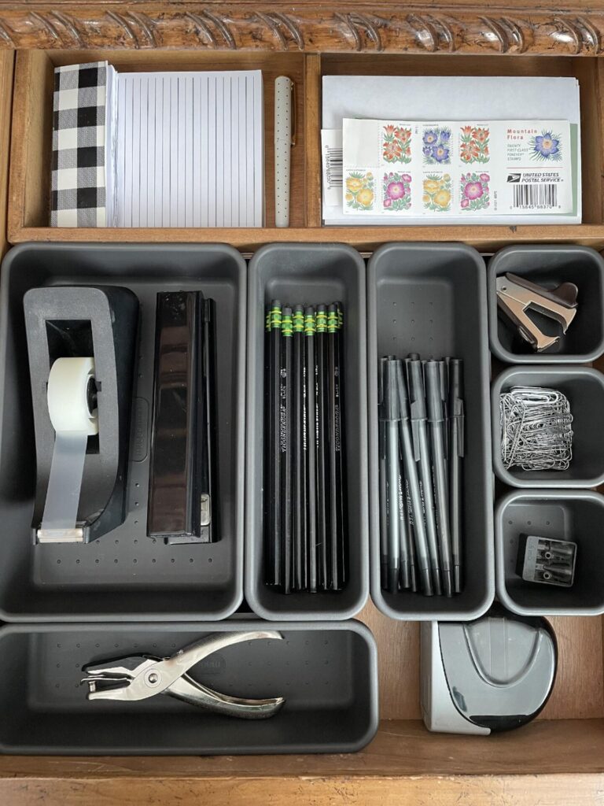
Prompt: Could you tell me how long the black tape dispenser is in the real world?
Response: 151 millimeters.

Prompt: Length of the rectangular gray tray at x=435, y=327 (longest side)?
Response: 237 millimeters.

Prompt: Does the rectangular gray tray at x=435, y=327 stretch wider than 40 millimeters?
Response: Yes.

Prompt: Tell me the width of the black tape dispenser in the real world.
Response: 57 millimeters.

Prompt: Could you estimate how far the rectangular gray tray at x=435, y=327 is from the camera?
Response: 583 millimeters.

